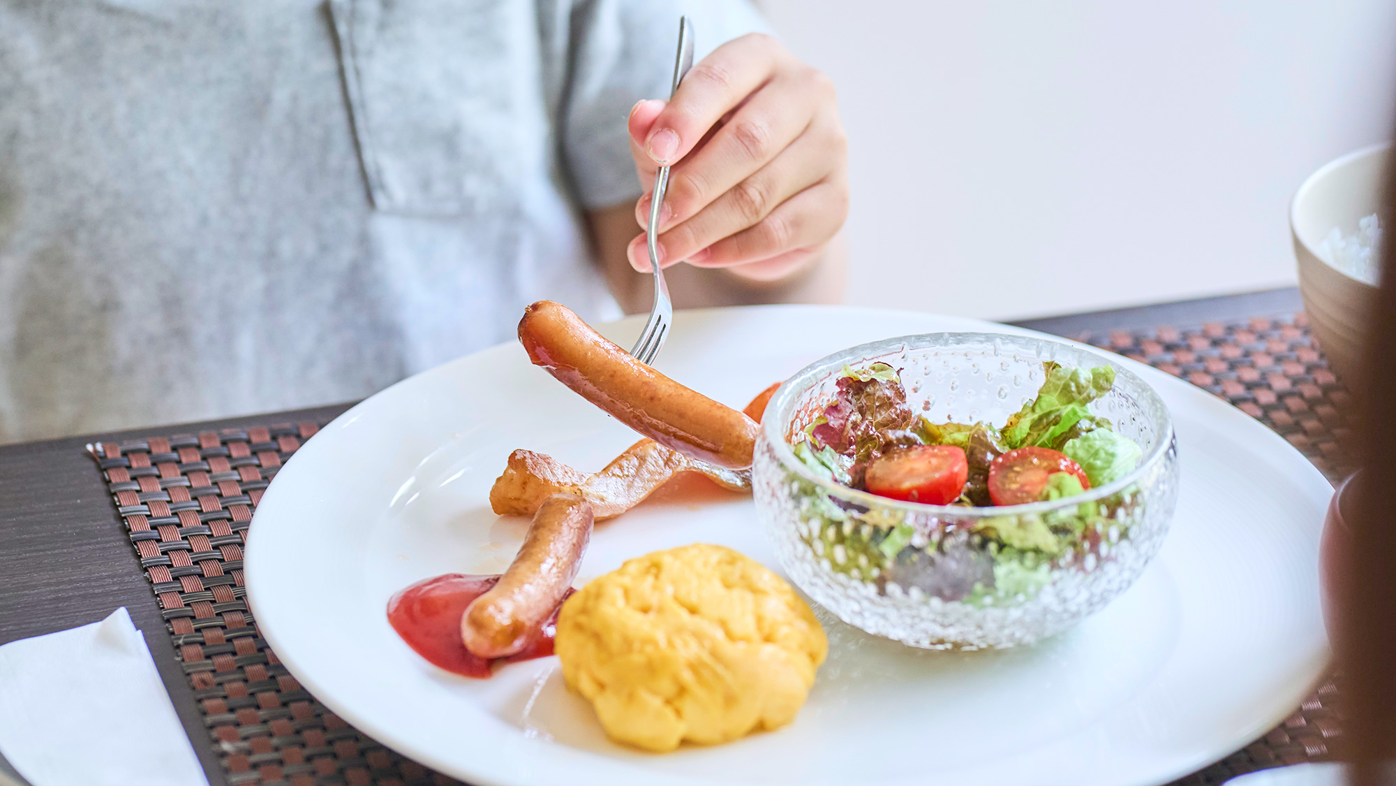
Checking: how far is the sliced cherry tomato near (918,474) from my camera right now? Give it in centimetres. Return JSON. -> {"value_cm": 40.4}
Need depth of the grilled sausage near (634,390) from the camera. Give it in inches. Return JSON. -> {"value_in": 18.6}
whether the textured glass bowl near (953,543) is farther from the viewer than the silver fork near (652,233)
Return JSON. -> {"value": false}
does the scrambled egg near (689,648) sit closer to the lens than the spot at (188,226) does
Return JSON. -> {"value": true}
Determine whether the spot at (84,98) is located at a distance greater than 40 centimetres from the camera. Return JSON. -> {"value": true}
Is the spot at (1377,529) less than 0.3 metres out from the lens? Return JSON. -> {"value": true}
